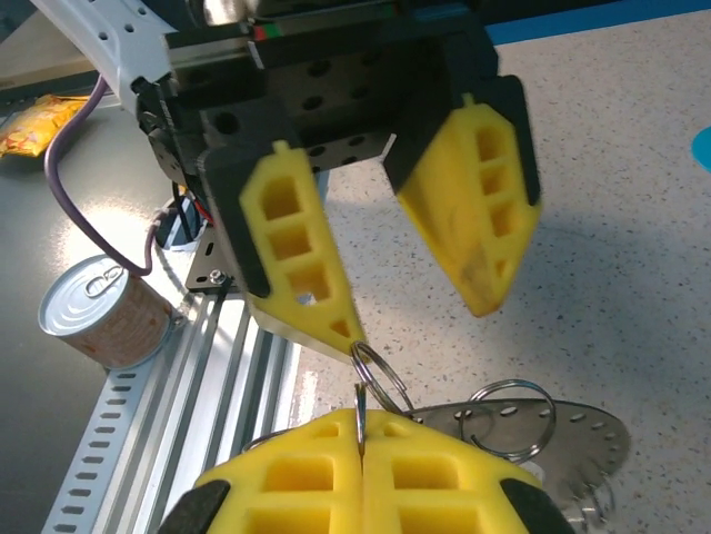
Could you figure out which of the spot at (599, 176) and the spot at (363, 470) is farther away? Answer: That would be the spot at (599, 176).
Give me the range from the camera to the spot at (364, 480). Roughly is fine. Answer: 6 cm.
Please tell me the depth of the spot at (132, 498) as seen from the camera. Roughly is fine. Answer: Depth: 30 cm.
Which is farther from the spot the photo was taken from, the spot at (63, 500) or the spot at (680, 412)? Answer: I think the spot at (63, 500).
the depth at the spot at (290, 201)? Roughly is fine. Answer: Estimated at 12 cm.
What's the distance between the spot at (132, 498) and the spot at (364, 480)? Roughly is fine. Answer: Close to 31 cm.
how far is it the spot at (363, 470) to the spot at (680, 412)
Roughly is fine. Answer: roughly 27 cm
